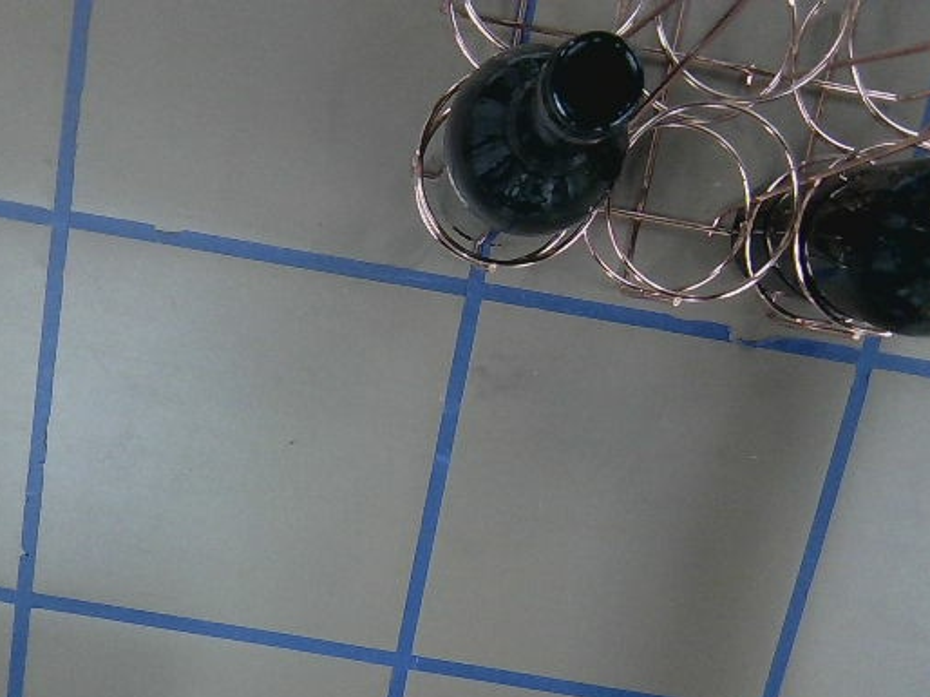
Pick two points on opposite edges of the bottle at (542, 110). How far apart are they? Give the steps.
Actual span ≈ 6.8 cm
Endpoints: (530, 43), (564, 227)
Span in the image = √((564 - 530)² + (227 - 43)²) = 187 px
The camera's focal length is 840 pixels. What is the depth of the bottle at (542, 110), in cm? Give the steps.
Depth = focal length × actual span / span in the image = 840 × 6.8 / 187 = 30.5 cm
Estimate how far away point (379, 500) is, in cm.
51.4
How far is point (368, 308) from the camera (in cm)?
49.1
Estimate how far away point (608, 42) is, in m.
0.224
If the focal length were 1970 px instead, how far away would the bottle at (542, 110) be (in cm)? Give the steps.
Depth = focal length × actual span / span in the image = 1970 × 6.8 / 187 = 71.6 cm
